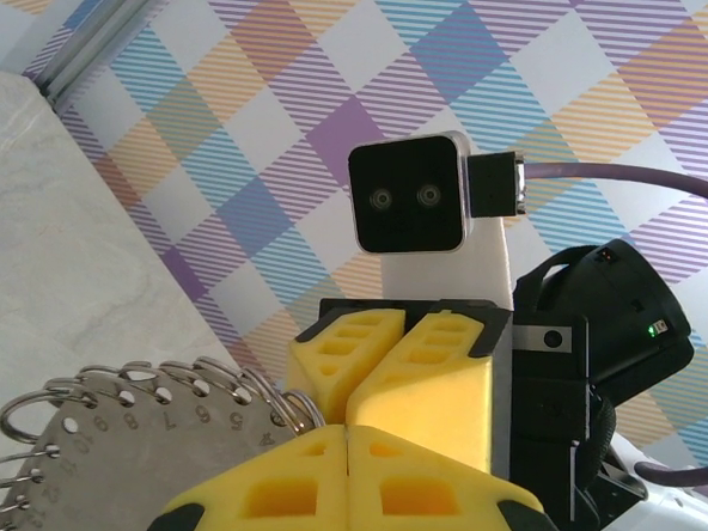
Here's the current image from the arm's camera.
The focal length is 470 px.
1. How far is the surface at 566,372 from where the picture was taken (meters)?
About 0.161 m.
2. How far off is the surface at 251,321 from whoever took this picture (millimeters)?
Depth: 715 mm.
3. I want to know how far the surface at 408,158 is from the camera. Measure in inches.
6.6 in, roughly.
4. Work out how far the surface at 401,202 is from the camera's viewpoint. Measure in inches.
The surface at 401,202 sits about 6.8 in away.
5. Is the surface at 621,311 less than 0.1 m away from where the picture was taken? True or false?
false
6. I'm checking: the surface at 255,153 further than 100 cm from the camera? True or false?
false
